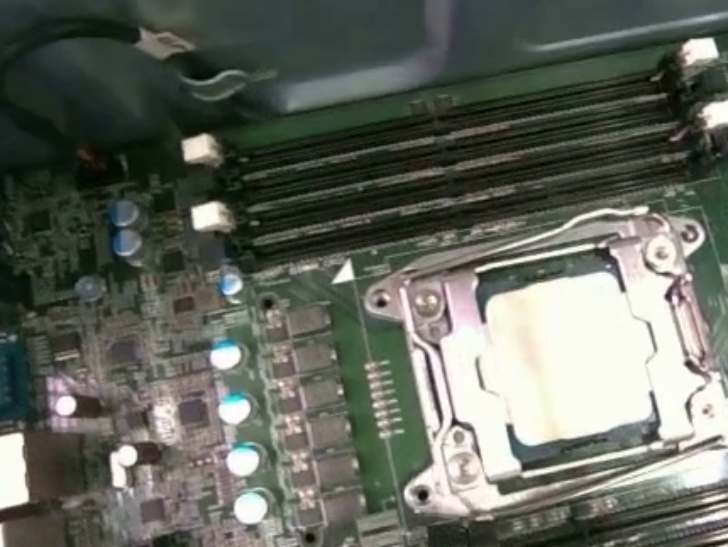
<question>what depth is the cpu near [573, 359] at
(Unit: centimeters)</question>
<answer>Around 18.0 cm.</answer>
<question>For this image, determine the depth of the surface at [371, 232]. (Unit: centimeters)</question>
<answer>Around 19.9 cm.</answer>
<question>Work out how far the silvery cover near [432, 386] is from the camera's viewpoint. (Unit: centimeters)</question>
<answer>Around 18.6 cm.</answer>
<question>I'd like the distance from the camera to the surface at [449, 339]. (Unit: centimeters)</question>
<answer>Around 18.6 cm.</answer>
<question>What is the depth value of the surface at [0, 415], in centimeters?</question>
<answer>Around 19.1 cm.</answer>
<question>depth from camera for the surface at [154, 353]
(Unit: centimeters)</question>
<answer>Around 19.7 cm.</answer>
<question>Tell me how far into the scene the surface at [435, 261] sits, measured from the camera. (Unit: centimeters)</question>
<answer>Around 19.5 cm.</answer>
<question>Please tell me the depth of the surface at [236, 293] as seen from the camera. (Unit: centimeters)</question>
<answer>Around 19.7 cm.</answer>
